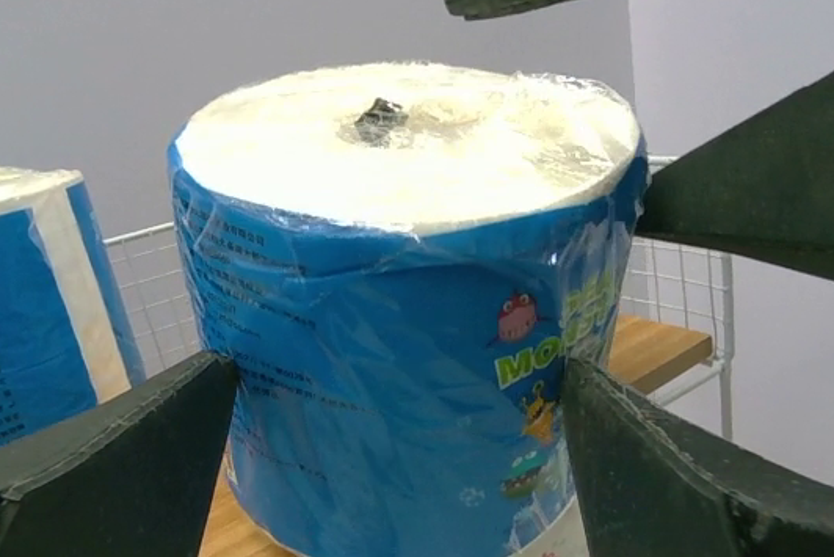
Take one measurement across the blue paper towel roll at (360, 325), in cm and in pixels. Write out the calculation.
Actual size ≈ 8.9 cm
Edge pixels: (203, 343), (616, 297)
Size in pixels = √((616 − 203)² + (343 − 297)²) = 416 px
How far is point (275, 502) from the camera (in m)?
0.151
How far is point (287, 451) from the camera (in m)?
0.141
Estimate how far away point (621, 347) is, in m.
0.267
